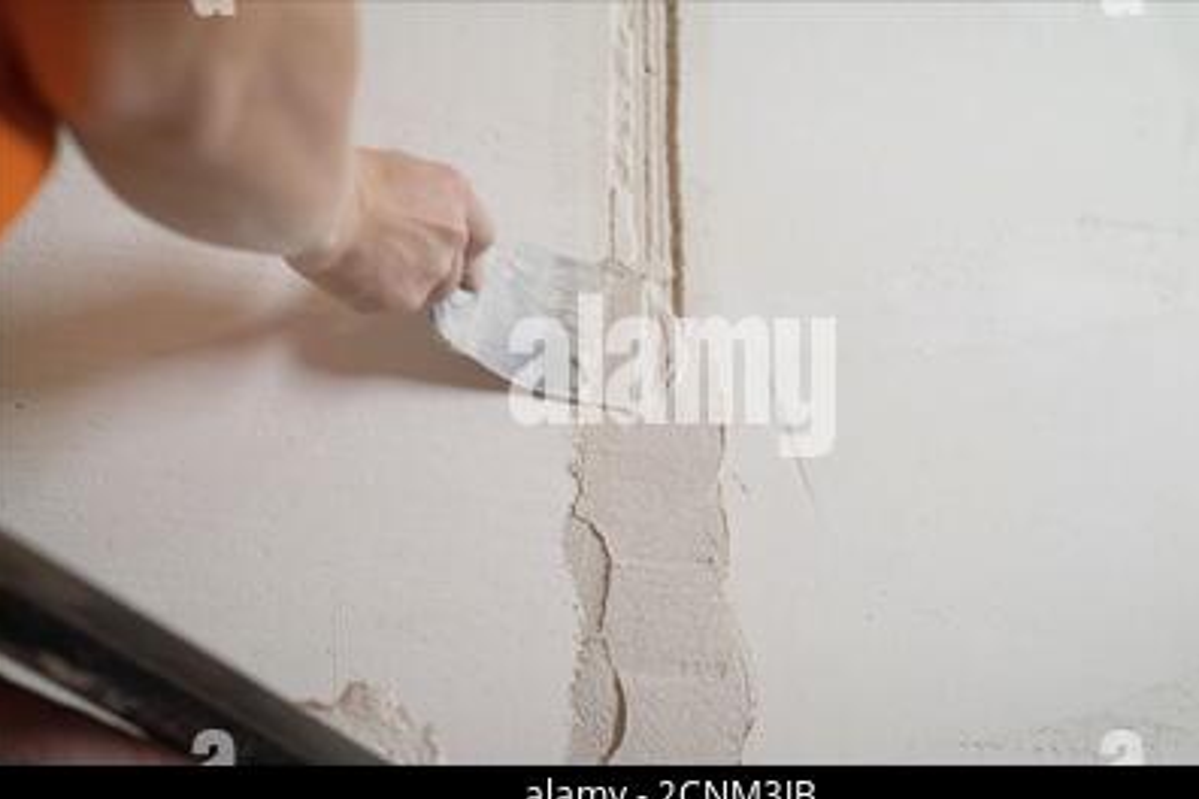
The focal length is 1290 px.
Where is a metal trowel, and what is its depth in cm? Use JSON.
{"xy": [513, 304], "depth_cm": 63.0}
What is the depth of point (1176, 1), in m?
0.796
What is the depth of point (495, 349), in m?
0.619
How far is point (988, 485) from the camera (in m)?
0.688
